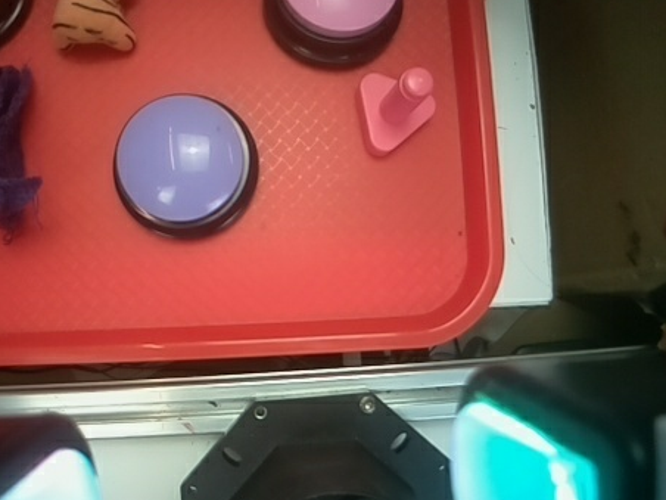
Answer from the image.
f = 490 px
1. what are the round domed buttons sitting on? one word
Tray
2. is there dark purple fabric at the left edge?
Yes, there is.
3. How far does the surface at column 179, row 53 lie from the point of view of this shot?
30.2 centimetres
4. The surface at column 179, row 53 to the surface at column 425, row 92, how far?
15.5 centimetres
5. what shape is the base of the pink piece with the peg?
It's a triangle with rounded corners.
6. What's the camera's distance to the surface at column 305, row 174?
30.7 centimetres
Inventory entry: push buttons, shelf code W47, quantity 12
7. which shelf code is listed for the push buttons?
The shelf code listed is W47.
8. What's the depth of the purple button located at column 187, row 162 in this frame?
26.6 centimetres
